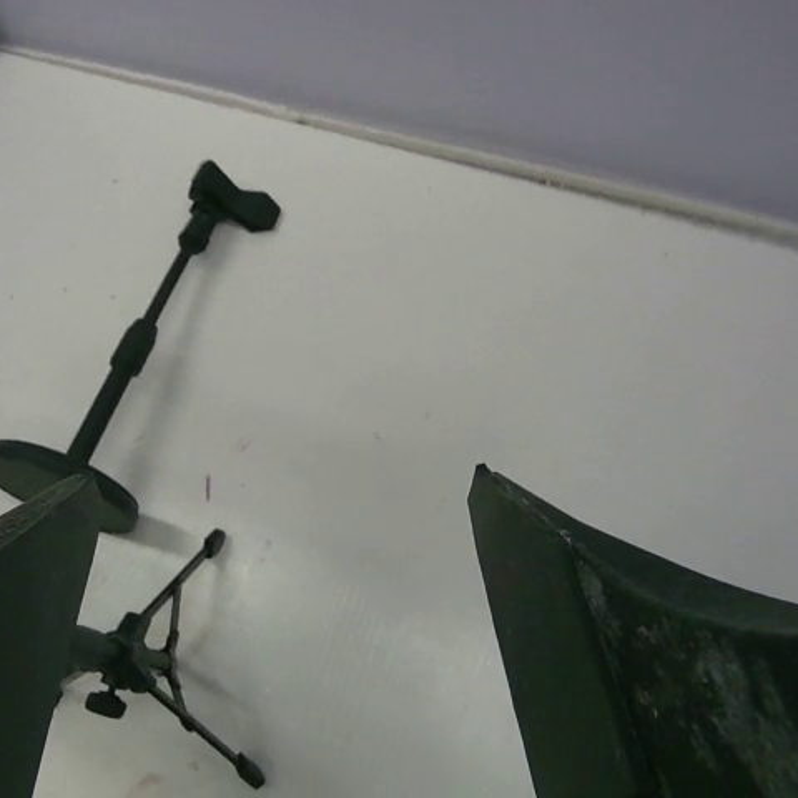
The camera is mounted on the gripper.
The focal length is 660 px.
Q: Need the left-right offset of the tripod stand at (130, 665) wrt the fingertips. In mm, please. Just the number. Count right as positive.
A: -89
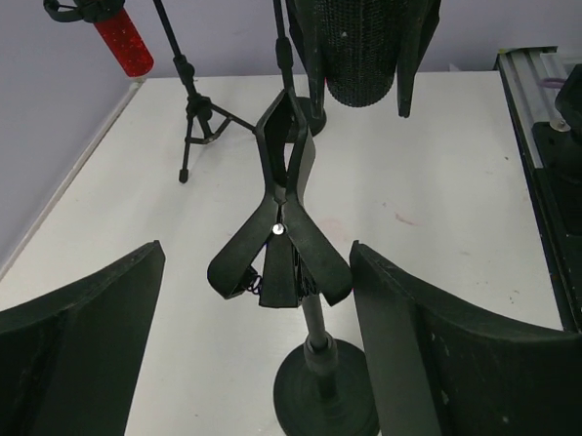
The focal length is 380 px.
Q: Need the left-right offset of the red microphone at (118, 31) wrt the fingertips. In mm, please. Just the number. Count right as positive.
A: -164
